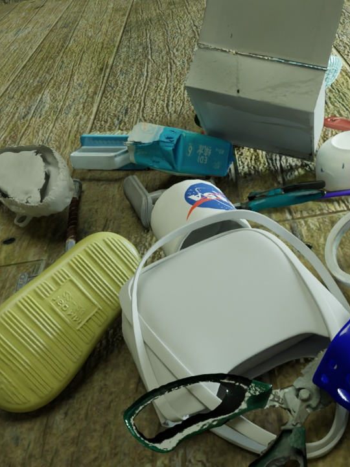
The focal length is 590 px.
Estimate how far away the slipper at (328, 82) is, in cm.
98.6
